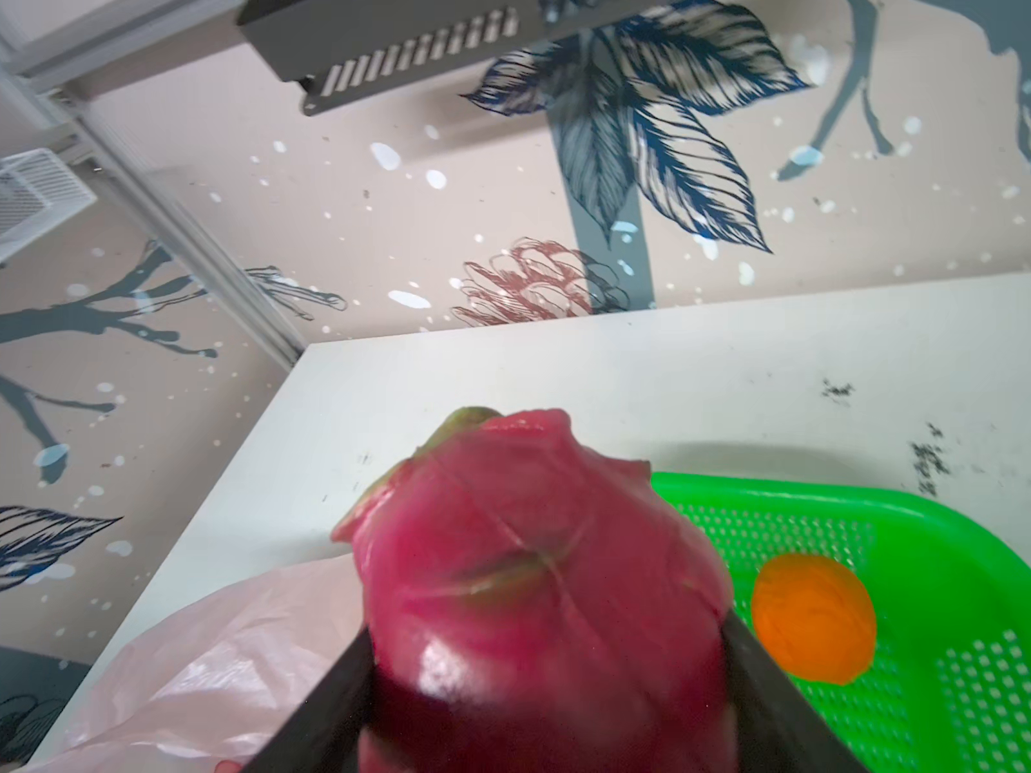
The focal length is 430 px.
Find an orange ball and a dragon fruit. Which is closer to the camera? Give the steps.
Orange ball: pixel (813, 616), depth ≈ 26.3 cm
Dragon fruit: pixel (547, 591), depth ≈ 6.9 cm
Depths: 6.9 < 26.3
Closer to the camera: dragon fruit
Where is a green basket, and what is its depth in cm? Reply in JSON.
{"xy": [977, 696], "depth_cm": 24.6}
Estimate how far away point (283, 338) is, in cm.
76.2
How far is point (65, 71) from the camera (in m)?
0.452
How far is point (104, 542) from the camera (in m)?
0.541
